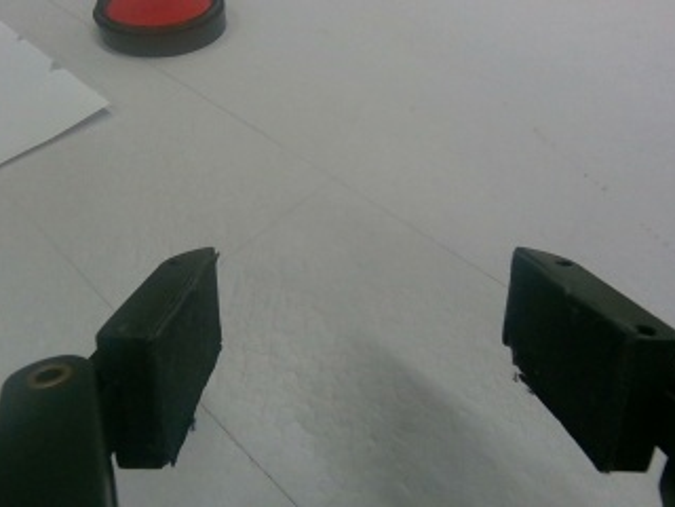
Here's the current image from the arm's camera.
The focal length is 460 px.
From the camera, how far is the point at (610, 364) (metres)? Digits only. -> 0.069
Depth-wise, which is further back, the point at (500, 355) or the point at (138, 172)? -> point at (138, 172)
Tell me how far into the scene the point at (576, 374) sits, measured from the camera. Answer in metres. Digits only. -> 0.076
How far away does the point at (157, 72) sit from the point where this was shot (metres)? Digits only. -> 0.222
